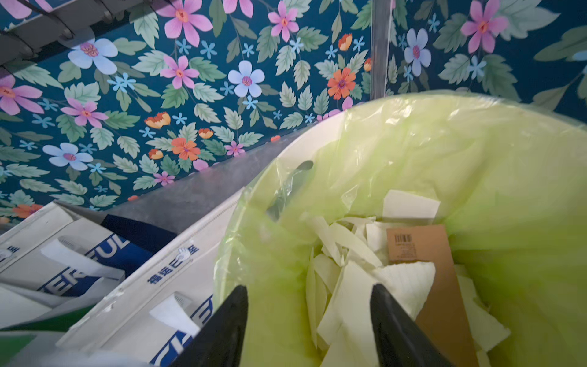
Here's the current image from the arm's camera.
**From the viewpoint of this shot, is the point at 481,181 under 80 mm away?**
No.

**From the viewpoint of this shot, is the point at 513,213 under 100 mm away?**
No.

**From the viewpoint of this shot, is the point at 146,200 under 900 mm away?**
Yes.

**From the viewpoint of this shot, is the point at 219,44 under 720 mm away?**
Yes.

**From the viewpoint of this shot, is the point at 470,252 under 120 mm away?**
No.

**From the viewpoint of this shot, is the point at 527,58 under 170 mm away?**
No.

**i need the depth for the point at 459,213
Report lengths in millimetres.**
226

